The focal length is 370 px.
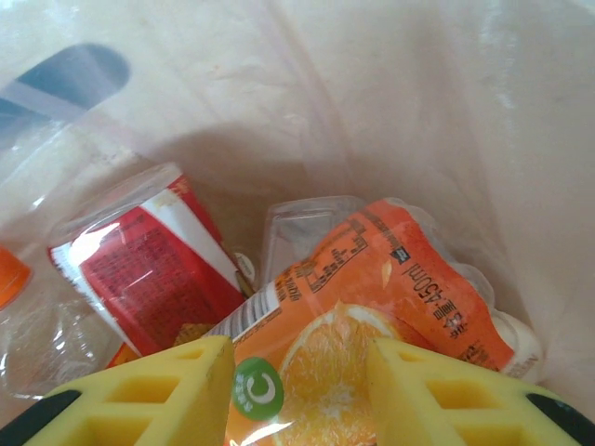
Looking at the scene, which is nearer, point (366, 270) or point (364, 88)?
point (366, 270)

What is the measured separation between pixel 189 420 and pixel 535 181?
0.115 metres

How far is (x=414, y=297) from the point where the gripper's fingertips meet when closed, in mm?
38

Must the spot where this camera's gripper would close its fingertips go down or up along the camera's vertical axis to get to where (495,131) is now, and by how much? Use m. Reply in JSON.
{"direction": "up", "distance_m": 0.063}

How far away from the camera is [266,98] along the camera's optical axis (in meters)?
0.173

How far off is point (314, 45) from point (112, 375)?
12.4cm

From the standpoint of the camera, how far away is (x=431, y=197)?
6.81 inches

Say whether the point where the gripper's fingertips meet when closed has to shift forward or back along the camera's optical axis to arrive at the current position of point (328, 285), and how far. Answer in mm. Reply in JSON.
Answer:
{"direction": "forward", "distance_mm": 21}

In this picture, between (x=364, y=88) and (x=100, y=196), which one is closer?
(x=364, y=88)

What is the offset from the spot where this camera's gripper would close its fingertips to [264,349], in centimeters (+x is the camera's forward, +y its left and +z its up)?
(1.7, 1.1, -0.5)

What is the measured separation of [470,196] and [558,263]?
0.132 feet

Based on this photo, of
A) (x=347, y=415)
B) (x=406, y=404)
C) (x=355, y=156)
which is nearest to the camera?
(x=406, y=404)

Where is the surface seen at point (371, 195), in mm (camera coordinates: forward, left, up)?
(222, -46, 17)

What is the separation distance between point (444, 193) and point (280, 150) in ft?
0.315

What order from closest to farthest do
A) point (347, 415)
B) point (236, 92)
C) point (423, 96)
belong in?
1. point (347, 415)
2. point (423, 96)
3. point (236, 92)

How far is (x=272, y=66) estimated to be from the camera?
15.3 cm

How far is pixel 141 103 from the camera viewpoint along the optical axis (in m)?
0.168

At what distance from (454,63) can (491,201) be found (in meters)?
0.055

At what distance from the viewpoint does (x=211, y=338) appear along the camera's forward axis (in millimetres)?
87

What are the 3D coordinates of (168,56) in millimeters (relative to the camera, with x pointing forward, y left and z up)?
(149, 52, 69)

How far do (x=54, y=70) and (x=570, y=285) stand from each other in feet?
0.658

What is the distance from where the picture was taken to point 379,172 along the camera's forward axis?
196 mm

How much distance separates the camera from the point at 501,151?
11.8 centimetres

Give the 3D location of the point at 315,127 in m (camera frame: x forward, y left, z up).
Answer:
(0.186, -0.010, 0.049)

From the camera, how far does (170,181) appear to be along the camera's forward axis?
16.1cm

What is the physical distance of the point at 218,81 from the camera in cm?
16.4

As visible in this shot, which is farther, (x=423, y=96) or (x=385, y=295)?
(x=423, y=96)
